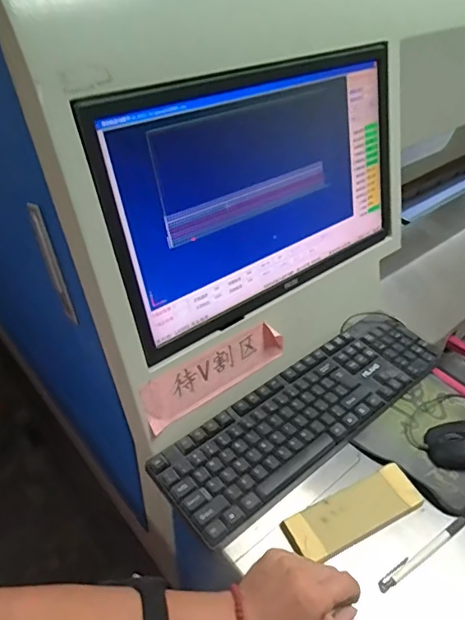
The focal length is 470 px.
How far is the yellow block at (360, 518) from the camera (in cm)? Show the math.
Opposite edges: (292, 548), (412, 483)
Real size ~ 14.6 cm
Size in pixels = sqrt((412 - 292)**2 + (548 - 483)**2) = 136 px
Distance from the camera = focal length * real size / size in pixels = 470 * 14.6 / 136 = 50.5 cm
